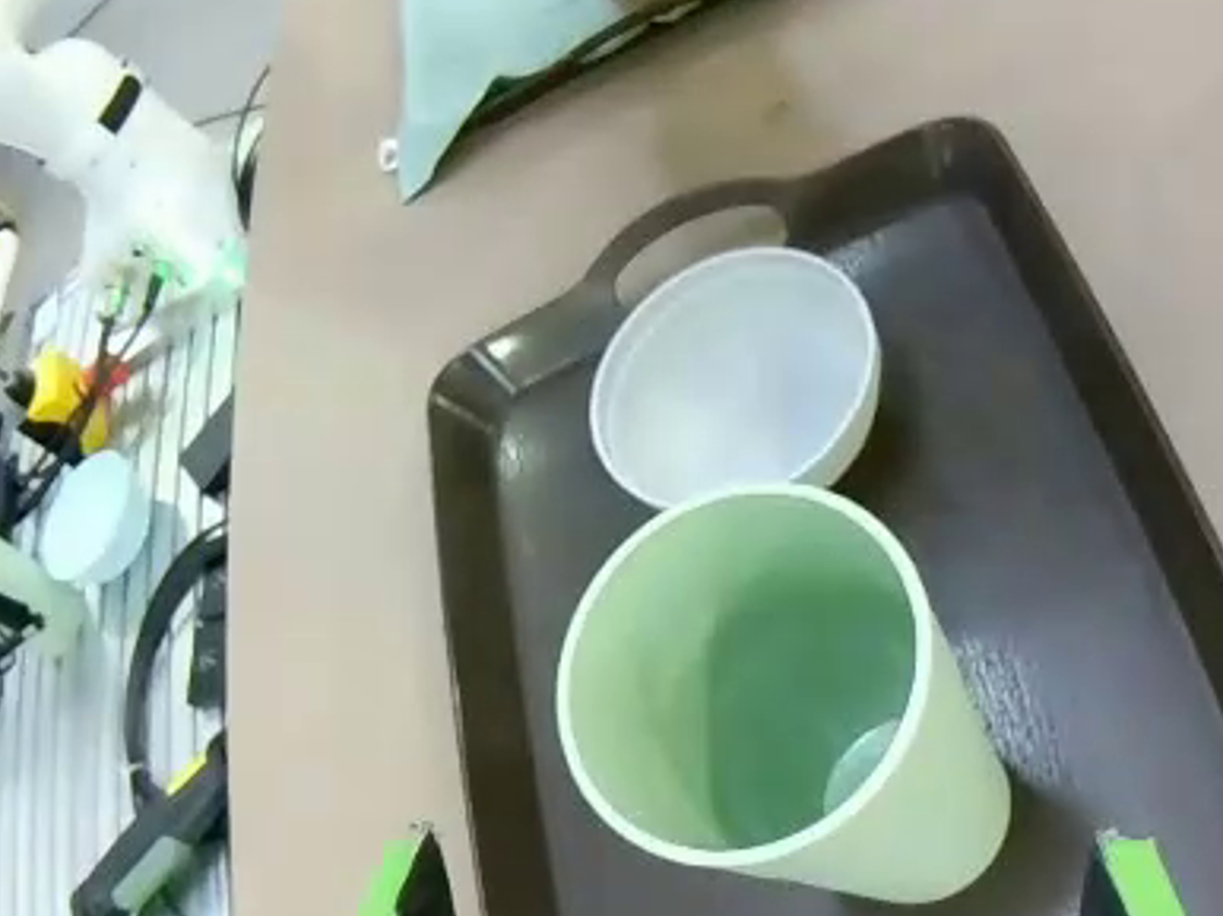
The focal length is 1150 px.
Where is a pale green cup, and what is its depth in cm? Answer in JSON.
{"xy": [774, 698], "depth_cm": 34.4}
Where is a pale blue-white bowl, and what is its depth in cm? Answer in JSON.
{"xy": [742, 381], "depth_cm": 46.8}
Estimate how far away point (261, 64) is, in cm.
272.2
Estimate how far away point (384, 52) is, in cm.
74.3
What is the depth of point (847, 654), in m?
0.335
